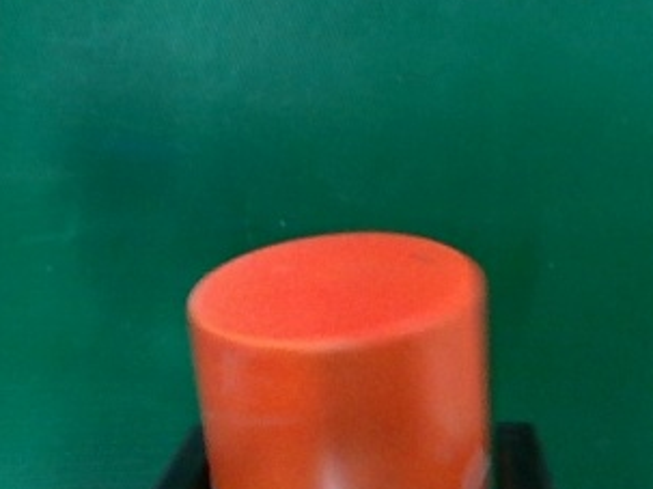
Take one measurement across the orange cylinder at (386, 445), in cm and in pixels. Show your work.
Actual span ~ 4.4 cm
Edges: (207, 448), (487, 444)
Apparent span = sqrt((487 - 207)**2 + (448 - 444)**2) = 280 px
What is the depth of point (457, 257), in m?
0.140
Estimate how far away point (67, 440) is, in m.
0.168
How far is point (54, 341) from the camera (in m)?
0.167
